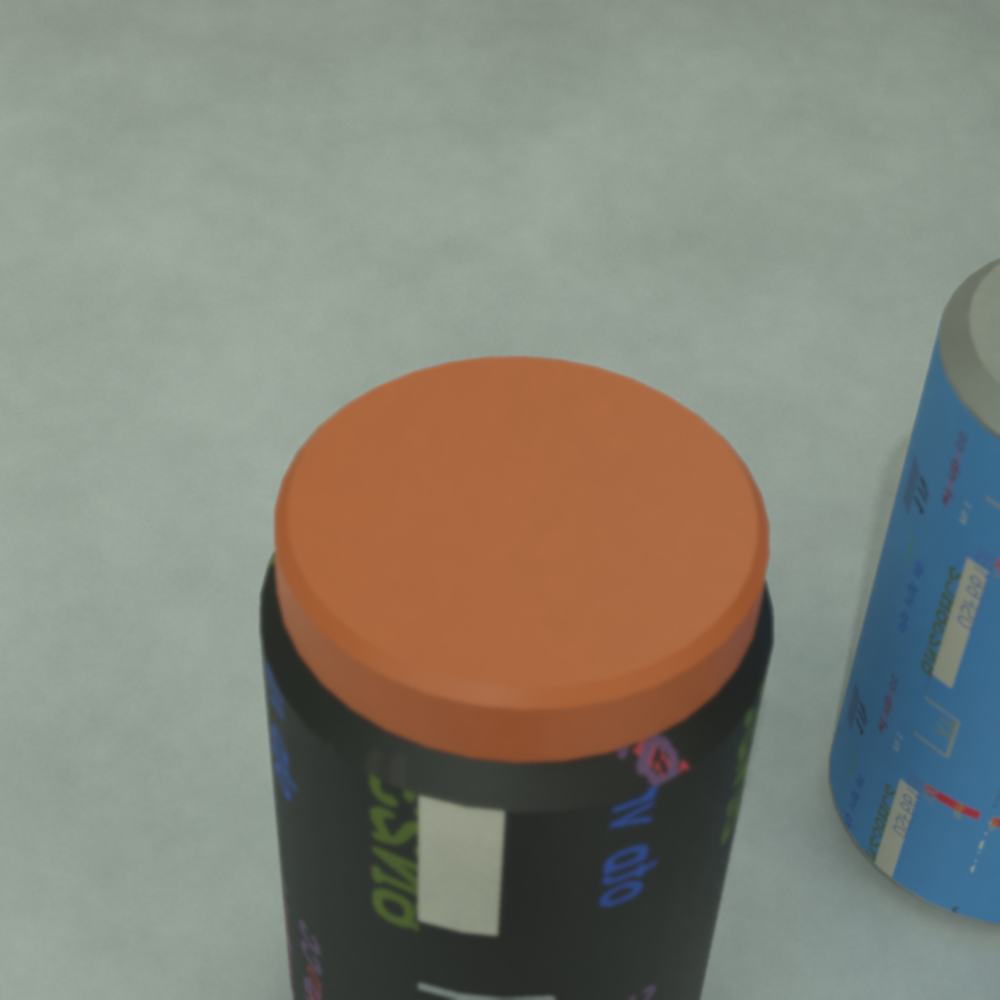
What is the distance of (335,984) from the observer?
0.979ft

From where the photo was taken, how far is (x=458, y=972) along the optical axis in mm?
276

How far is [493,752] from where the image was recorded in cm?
24.3

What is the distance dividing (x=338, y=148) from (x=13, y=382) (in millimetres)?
133

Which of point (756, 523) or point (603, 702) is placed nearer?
point (603, 702)

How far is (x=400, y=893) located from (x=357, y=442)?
0.216 feet

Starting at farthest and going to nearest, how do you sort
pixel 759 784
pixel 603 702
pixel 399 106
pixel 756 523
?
pixel 399 106 → pixel 759 784 → pixel 756 523 → pixel 603 702

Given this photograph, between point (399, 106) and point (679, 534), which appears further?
point (399, 106)

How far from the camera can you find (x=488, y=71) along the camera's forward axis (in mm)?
578

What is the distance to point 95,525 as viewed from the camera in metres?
0.429

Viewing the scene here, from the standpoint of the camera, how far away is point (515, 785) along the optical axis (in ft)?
0.809

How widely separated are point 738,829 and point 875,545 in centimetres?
9.1

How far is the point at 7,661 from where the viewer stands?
0.398 meters

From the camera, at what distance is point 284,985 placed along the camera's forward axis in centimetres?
34.4

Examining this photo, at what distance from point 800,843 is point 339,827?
137 millimetres

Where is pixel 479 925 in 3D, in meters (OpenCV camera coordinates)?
(-0.003, 0.062, 0.266)

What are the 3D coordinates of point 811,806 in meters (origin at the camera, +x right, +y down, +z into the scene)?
(0.064, 0.063, 0.378)
